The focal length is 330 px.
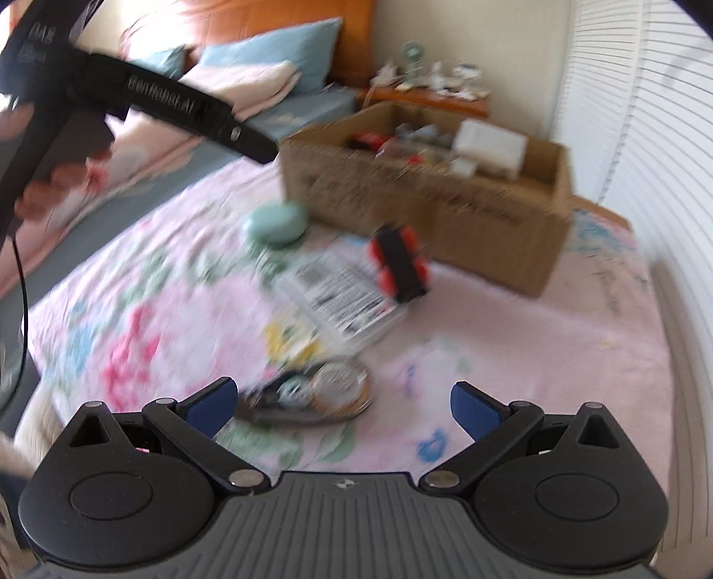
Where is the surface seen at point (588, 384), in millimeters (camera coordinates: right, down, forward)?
(167, 54, 179)

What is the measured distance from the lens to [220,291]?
25.2 centimetres

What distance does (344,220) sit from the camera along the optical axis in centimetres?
28.9

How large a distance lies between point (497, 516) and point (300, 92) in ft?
4.399

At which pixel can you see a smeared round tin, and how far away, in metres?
(338, 388), 0.181 metres

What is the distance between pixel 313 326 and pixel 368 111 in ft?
0.990

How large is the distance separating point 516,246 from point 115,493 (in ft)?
0.818

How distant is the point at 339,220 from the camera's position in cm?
29.1

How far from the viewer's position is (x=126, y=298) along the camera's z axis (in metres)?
0.248

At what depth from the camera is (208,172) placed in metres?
0.621

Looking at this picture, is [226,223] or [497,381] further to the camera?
[226,223]

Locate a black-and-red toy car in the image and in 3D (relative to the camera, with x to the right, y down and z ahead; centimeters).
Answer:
(399, 263), at (3.3, -2.6, 20.5)

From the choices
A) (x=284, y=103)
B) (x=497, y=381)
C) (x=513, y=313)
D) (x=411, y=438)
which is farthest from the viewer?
(x=284, y=103)

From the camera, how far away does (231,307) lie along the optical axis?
23.9 cm

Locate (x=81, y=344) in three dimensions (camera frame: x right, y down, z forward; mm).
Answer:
(-219, 32, 210)

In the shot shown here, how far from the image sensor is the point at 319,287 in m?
0.237

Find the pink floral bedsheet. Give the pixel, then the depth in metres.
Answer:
(513, 338), 0.213 metres

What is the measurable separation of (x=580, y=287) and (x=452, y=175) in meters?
0.161

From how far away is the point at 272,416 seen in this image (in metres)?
0.172

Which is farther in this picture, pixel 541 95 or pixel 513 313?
pixel 541 95
